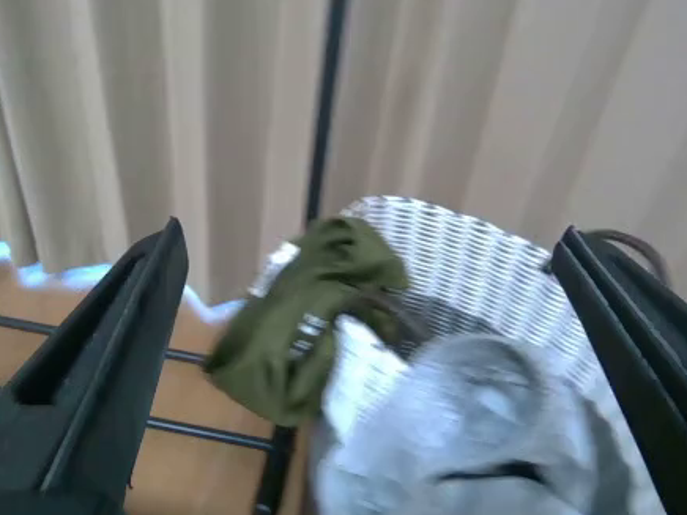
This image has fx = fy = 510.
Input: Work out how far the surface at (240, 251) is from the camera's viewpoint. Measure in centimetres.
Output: about 100.9 cm
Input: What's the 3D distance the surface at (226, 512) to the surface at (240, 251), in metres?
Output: about 0.481 m
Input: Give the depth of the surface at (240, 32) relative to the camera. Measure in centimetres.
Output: about 76.7 cm
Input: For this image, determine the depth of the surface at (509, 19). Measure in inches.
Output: about 29.3 in
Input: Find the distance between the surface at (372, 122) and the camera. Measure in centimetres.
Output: about 83.2 cm
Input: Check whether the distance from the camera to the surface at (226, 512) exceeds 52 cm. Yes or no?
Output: yes
